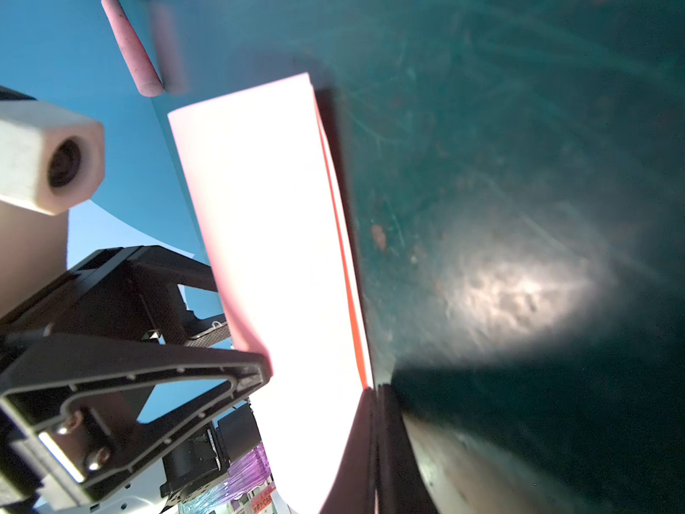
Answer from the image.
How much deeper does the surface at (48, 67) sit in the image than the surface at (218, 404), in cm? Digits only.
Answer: 41
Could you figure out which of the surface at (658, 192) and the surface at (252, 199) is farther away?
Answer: surface at (252, 199)
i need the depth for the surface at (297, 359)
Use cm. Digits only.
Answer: 12
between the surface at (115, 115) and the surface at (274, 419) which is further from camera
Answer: surface at (115, 115)
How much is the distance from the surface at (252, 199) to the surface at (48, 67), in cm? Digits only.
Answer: 70
